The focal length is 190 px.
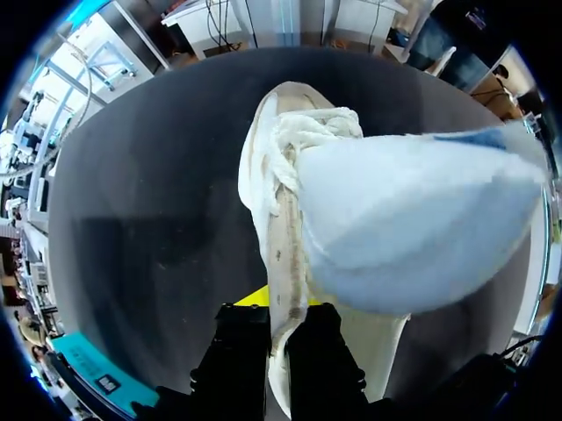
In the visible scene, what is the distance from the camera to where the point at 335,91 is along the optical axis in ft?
0.657

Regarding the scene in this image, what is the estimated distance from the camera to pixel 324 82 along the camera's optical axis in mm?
203

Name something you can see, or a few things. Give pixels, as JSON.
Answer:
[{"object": "white shoe", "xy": [279, 167]}]

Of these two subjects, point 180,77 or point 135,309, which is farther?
point 180,77

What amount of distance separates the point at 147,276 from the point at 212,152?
0.186 metres

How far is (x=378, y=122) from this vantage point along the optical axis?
0.190 m

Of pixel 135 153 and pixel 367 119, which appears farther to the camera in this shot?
pixel 135 153

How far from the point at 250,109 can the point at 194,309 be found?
25.6 cm

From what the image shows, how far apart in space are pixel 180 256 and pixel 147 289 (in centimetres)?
8.5

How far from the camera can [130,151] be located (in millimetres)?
222

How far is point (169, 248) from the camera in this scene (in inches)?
7.71

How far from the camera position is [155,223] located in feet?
0.660

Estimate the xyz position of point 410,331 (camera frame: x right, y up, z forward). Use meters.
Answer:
(0.168, -0.150, 0.157)

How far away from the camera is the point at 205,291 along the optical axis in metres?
0.186

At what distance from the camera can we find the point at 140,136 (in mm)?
222

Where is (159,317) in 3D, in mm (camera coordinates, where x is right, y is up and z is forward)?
(-164, -140, 187)

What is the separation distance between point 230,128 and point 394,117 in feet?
0.714
